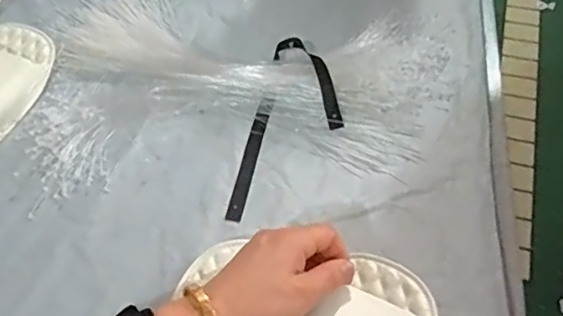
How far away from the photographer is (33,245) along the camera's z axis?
0.514 metres

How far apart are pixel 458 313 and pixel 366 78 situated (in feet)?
0.847

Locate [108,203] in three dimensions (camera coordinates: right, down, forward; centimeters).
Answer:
(-16.8, 4.4, 53.9)

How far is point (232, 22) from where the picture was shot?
687 millimetres

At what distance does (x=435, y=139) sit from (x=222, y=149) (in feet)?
0.713

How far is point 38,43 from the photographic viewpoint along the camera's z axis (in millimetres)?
657

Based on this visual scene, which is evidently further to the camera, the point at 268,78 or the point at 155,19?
the point at 155,19

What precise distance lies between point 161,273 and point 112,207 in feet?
0.297

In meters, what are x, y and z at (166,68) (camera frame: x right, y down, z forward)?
(-0.131, -0.102, 0.630)

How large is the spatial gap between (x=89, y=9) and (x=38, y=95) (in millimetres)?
148

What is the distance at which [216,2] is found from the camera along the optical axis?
0.712 metres

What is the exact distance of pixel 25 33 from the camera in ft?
2.164

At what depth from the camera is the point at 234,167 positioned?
556mm

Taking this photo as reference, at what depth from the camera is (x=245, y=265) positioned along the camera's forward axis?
379 mm

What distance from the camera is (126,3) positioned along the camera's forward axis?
2.337 ft

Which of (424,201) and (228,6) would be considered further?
(228,6)

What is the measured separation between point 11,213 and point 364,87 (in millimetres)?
377

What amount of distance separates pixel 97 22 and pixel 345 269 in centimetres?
46.3

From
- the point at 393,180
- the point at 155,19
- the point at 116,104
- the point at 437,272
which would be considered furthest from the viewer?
the point at 155,19

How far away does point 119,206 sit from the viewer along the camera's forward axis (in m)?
0.536

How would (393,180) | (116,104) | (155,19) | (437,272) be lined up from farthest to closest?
(155,19) → (116,104) → (393,180) → (437,272)

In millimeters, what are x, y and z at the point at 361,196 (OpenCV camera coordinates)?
(76, 37, 529)
